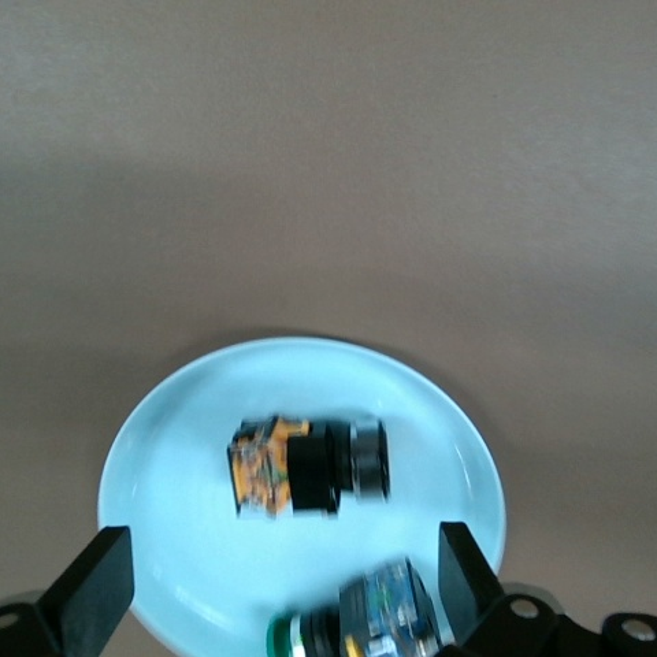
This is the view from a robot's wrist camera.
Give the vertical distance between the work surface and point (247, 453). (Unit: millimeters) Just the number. 25
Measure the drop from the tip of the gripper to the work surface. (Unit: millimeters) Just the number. 85
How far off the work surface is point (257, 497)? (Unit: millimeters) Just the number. 29
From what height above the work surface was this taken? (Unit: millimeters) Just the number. 227
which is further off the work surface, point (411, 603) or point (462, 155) point (411, 603)
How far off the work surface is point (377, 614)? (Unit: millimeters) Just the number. 23
